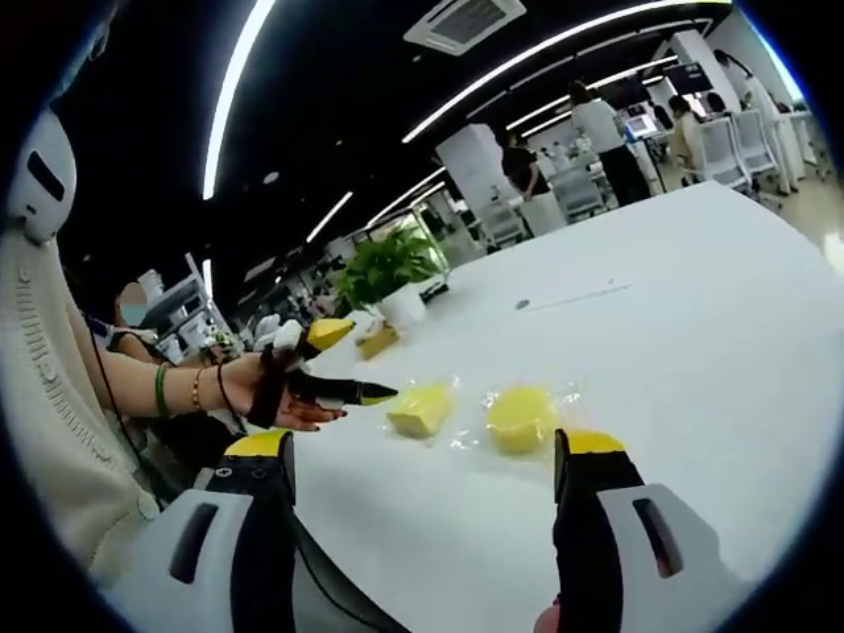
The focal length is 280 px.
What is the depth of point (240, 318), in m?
5.15
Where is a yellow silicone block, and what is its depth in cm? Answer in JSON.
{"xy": [420, 409], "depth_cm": 39.1}
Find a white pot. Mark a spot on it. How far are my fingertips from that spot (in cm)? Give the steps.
Where the fingertips would meet: pixel (447, 425), depth ≈ 12.8 cm
White pot: pixel (402, 309), depth ≈ 91.3 cm
Ahead = object depth − fingertip depth = 91.3 − 12.8 = 78.5 cm
Right of the fingertips ≈ -8.0 cm
Down from the fingertips ≈ -6.4 cm
Total distance = √(ahead² + right² + down²) = √(78.5² + (-8.0)² + (-6.4)²) = 79.2 cm
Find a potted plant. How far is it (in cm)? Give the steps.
Location: (385, 269)
Edge pixels: (375, 305), (408, 230)
Size in pixels = √((408 − 375)² + (305 − 230)²) = 82 px
True size ≈ 27.6 cm
Distance from the camera = focal length × true size ÷ size in pixels = 280 × 27.6 ÷ 82 = 94.2 cm
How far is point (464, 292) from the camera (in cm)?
94.9
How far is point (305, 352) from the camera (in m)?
0.26
